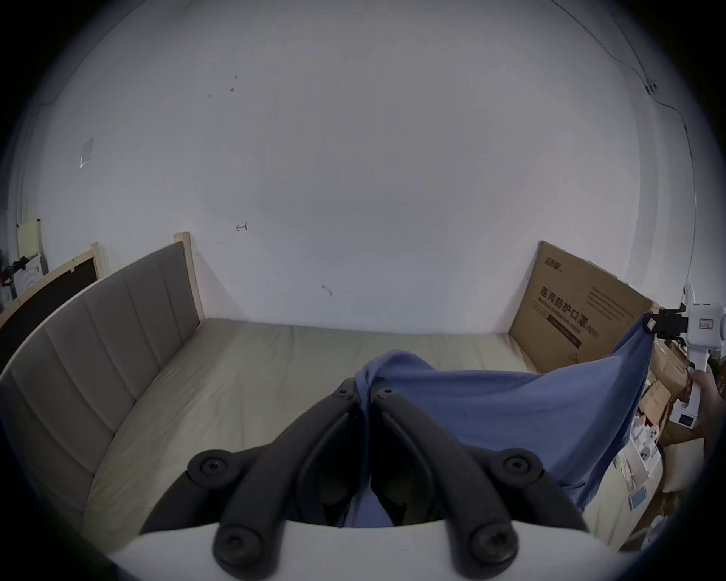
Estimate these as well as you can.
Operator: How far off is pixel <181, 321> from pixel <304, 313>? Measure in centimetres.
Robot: They're about 51.3 cm apart.
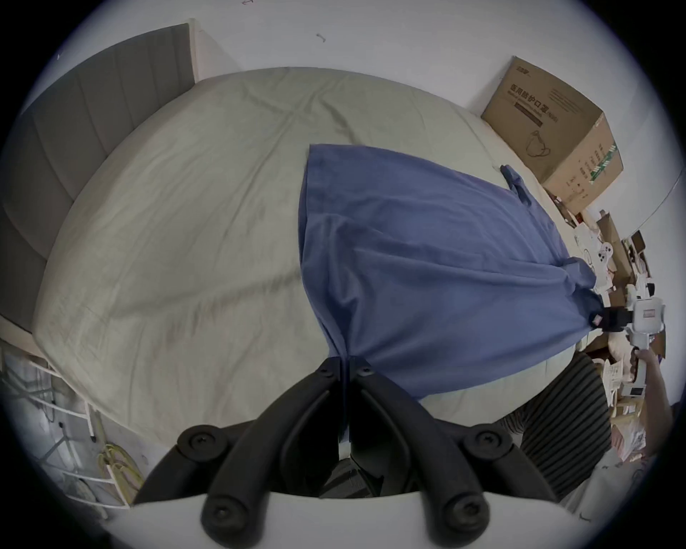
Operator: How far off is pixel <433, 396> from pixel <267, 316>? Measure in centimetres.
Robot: They're about 15.9 cm apart.
